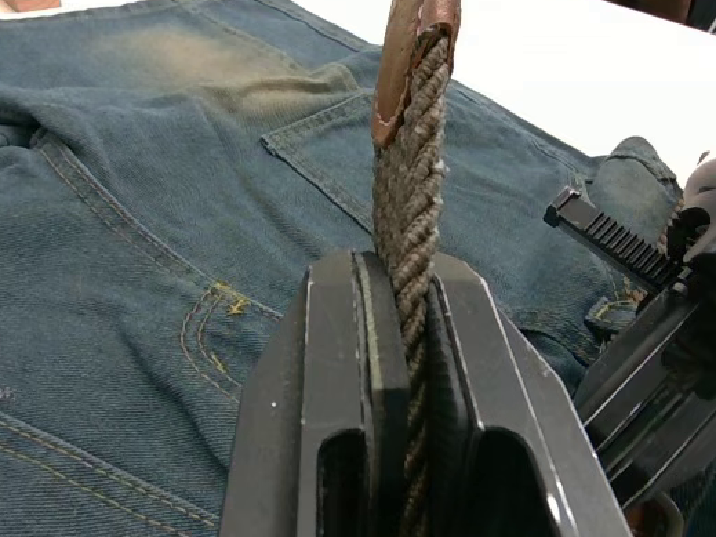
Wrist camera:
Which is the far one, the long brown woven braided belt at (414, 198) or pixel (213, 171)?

When the long brown woven braided belt at (414, 198) and pixel (213, 171) are compared by camera distance, the farther is pixel (213, 171).

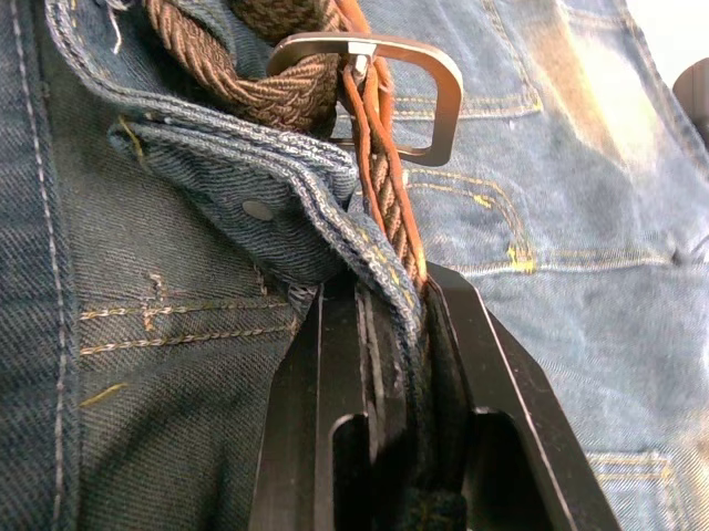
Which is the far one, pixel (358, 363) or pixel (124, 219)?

When pixel (358, 363) and pixel (124, 219) are compared by camera distance, the farther is pixel (124, 219).

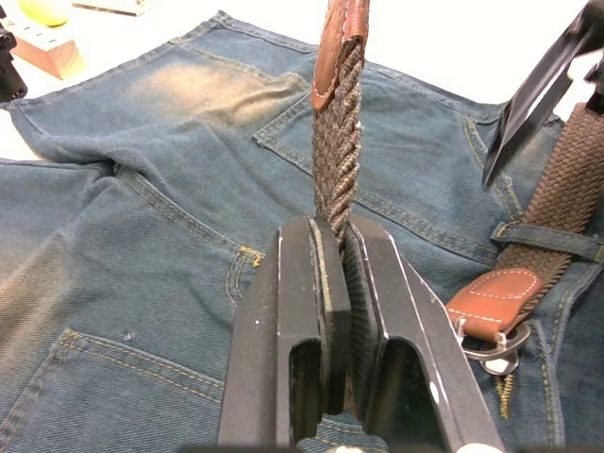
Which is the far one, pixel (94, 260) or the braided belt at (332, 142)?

When pixel (94, 260) and the braided belt at (332, 142) are compared by camera distance, the farther is pixel (94, 260).

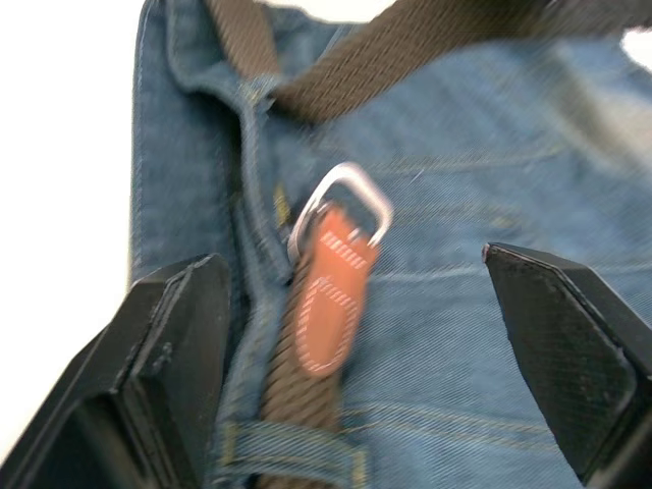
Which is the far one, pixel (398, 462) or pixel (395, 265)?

When pixel (398, 462) and pixel (395, 265) are compared by camera distance, the farther is pixel (395, 265).

